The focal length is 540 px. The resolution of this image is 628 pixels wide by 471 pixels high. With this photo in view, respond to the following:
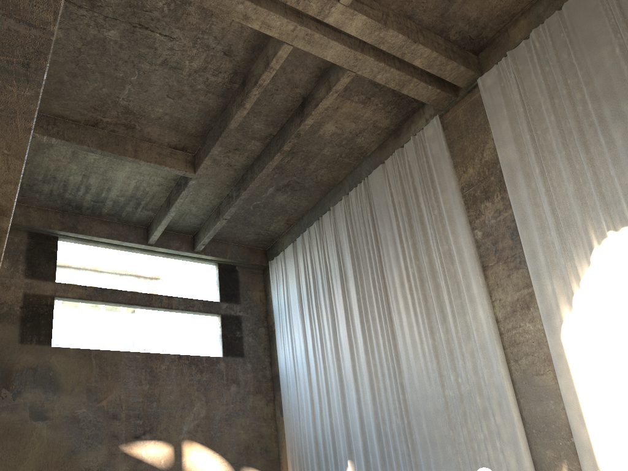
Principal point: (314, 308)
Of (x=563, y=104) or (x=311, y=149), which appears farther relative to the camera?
(x=311, y=149)

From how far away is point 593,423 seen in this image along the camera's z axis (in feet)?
26.6

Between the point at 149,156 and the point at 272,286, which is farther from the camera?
the point at 272,286

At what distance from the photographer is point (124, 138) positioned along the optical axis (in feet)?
39.8

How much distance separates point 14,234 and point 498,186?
11964 mm

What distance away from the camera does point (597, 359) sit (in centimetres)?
818

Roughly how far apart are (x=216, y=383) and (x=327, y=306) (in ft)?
13.4

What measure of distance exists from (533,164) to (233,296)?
10194mm

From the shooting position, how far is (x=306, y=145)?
43.2 ft

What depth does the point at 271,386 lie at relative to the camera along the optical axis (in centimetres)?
1670

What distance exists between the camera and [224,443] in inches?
598

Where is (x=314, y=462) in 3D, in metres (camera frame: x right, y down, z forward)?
(0.02, 4.05, 14.13)

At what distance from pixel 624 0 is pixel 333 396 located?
987 cm

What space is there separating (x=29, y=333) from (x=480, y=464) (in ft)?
35.9

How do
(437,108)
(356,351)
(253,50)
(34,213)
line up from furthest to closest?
(34,213), (356,351), (437,108), (253,50)

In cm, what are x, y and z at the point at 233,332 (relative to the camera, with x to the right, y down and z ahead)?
(-249, 75, 1663)

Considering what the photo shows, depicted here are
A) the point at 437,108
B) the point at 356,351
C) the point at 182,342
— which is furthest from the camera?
the point at 182,342

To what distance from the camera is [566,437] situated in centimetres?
863

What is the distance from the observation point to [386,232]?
41.6ft

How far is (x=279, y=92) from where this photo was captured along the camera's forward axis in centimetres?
1146

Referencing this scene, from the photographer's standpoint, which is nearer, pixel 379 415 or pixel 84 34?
pixel 84 34

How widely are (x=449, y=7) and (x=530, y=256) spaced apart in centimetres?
484

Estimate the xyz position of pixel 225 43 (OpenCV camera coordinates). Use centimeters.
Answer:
(-165, -497, 1013)
